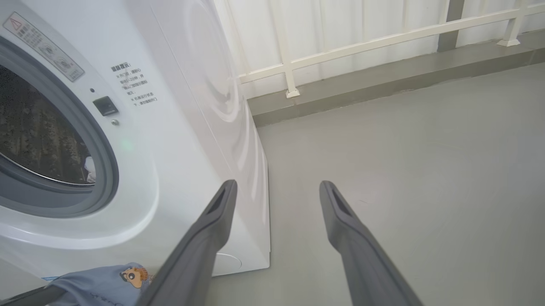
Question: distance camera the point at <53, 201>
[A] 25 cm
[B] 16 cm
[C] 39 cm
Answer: [C]

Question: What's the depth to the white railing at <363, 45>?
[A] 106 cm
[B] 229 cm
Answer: [A]

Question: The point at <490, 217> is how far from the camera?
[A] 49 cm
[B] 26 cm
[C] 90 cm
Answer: [A]

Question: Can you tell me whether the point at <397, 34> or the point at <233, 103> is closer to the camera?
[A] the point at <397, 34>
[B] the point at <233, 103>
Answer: [B]

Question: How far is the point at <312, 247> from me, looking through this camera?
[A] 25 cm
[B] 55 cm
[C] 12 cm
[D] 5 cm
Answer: [B]

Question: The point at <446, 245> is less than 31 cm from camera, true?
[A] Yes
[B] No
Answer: [B]

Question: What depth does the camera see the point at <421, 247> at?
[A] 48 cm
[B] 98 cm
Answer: [A]

